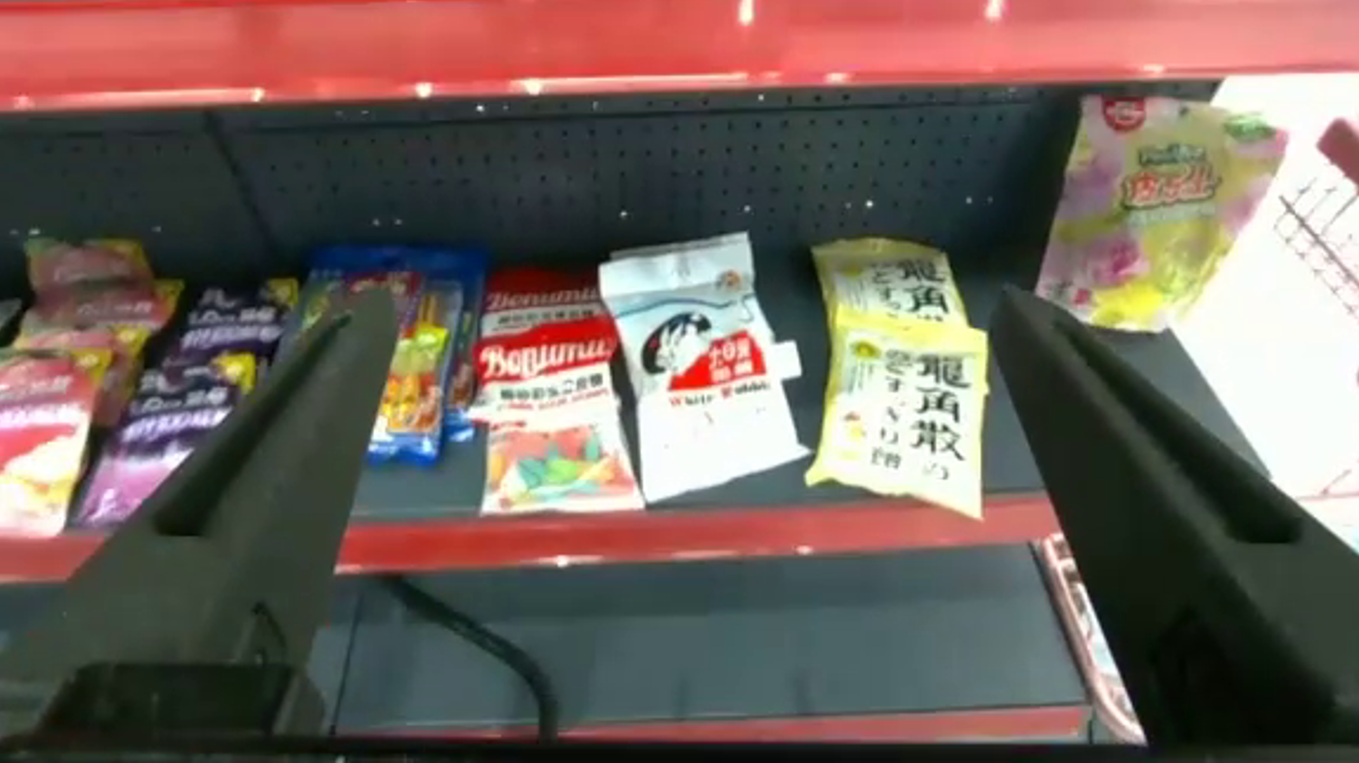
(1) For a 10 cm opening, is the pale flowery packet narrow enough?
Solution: No
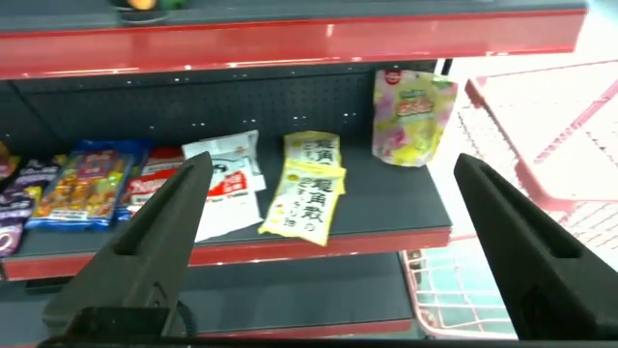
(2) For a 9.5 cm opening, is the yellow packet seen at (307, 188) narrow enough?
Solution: No
